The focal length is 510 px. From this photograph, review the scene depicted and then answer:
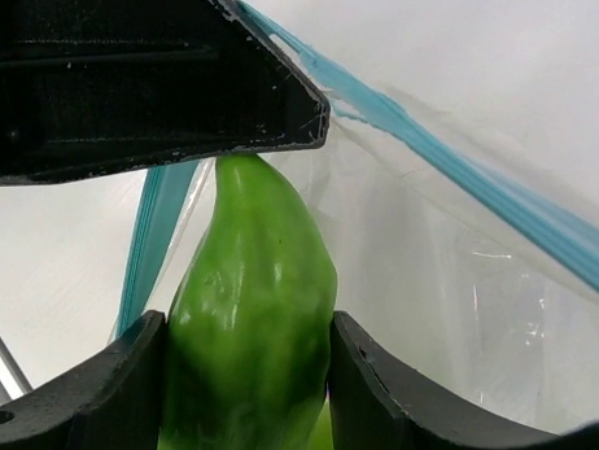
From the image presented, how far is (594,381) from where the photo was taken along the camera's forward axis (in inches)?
9.60

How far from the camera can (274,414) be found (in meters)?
0.124

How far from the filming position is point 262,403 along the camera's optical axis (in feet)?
0.399

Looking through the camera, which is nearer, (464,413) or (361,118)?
(464,413)

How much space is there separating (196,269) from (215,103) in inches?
1.60

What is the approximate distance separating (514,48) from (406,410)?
0.253 m

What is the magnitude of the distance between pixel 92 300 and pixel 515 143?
0.253 meters

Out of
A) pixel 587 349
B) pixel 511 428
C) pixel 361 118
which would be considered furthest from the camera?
pixel 361 118

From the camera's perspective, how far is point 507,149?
27.1 centimetres

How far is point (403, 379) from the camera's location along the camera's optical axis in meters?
0.095

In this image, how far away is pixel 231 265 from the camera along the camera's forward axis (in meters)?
0.122

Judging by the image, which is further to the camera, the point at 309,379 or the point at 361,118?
the point at 361,118

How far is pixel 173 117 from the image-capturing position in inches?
4.67

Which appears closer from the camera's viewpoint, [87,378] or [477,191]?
[87,378]

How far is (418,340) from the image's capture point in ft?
0.857

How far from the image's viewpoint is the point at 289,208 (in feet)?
0.426

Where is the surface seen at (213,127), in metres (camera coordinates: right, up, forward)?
(-0.021, 0.023, 0.123)

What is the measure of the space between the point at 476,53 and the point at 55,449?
283 mm

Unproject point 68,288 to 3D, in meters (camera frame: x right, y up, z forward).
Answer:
(-0.144, -0.039, 0.303)

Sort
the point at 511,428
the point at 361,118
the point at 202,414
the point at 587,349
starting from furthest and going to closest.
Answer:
the point at 361,118 > the point at 587,349 > the point at 202,414 > the point at 511,428

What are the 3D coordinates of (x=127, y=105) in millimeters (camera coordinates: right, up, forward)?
(-39, 27, 114)

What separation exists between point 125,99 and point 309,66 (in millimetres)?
201

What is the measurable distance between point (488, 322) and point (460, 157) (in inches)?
3.36
